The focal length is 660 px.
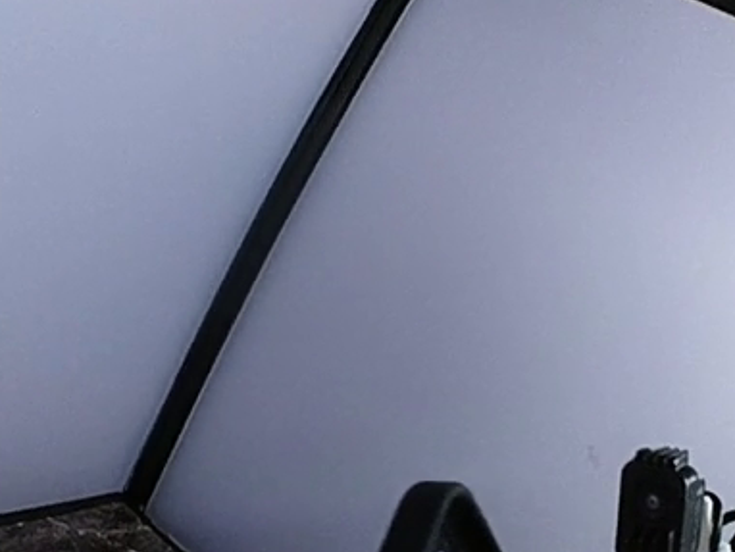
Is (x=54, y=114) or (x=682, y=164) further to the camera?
(x=682, y=164)

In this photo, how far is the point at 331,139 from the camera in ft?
2.895

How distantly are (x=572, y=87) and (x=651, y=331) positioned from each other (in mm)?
309

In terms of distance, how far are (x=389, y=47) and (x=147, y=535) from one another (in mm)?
732

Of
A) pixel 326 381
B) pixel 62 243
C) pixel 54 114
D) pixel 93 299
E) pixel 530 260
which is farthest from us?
pixel 326 381

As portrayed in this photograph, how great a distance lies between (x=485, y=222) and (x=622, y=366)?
0.234m

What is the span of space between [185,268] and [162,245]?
63mm

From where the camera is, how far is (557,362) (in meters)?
0.722

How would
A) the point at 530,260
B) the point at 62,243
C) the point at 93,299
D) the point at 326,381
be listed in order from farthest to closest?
the point at 326,381 → the point at 530,260 → the point at 93,299 → the point at 62,243

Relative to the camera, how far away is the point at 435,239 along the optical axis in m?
0.803

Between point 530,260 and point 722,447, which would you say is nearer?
point 722,447

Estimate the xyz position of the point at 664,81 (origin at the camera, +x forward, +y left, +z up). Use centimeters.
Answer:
(71.4, -35.3, 23.6)

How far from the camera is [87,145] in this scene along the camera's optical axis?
59.5 cm

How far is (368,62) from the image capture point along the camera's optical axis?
869 mm

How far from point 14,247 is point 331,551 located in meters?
0.530

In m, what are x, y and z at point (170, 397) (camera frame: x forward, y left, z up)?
(0.895, 0.279, -0.169)

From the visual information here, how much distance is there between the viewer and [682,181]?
2.273ft

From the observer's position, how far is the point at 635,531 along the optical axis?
0.867 feet

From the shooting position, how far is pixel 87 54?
0.545m

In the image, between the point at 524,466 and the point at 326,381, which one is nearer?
the point at 524,466

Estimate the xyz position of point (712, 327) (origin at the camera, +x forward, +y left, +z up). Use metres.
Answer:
(0.658, -0.380, -0.053)

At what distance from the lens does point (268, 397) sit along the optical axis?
864 mm

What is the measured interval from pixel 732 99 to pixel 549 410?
1.404ft
